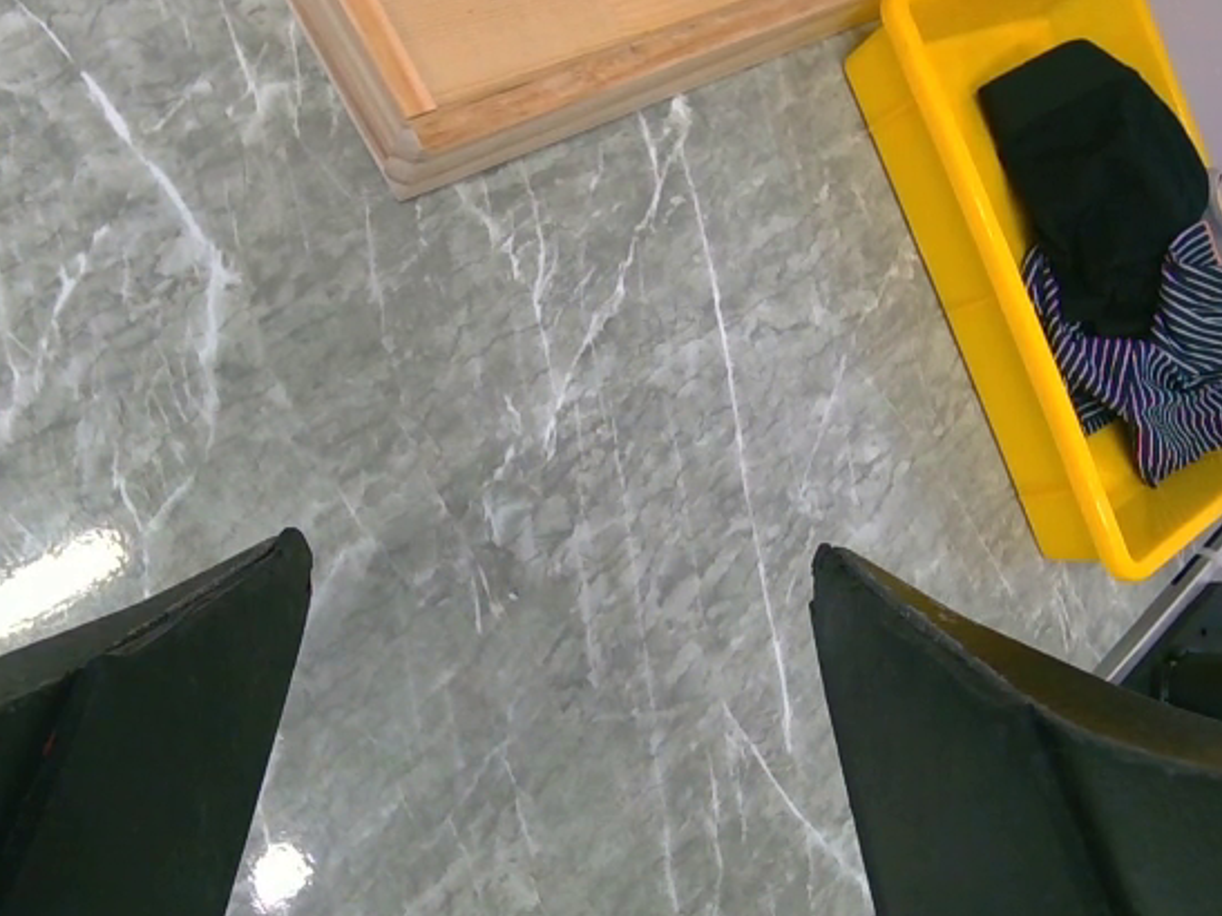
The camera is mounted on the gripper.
- If you kept only the pixel columns with index above width / 2, would the cloth at column 1104, row 170 still be visible?
- yes
- After a pan to centre the cloth at column 1104, row 170 that stops halfway, on which side of centre does the cloth at column 1104, row 170 remain, left or right?
- right
